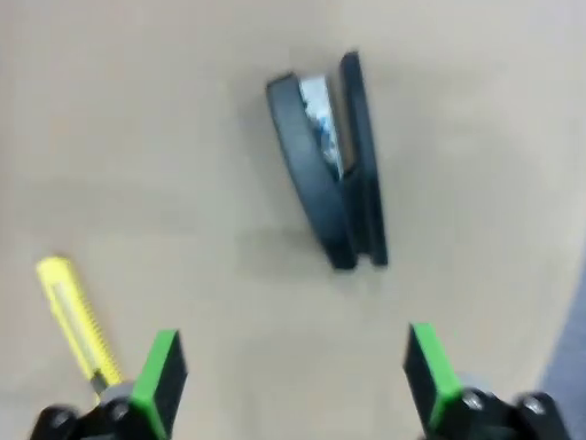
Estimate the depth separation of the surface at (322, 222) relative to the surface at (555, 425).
5.9 in
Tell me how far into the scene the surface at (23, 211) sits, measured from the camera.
10.0 in
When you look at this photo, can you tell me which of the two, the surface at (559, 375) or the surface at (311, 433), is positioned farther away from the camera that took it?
the surface at (559, 375)
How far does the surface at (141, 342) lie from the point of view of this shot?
10.8 in
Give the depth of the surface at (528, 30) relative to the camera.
9.0 in
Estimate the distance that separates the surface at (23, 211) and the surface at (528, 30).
14.7 in
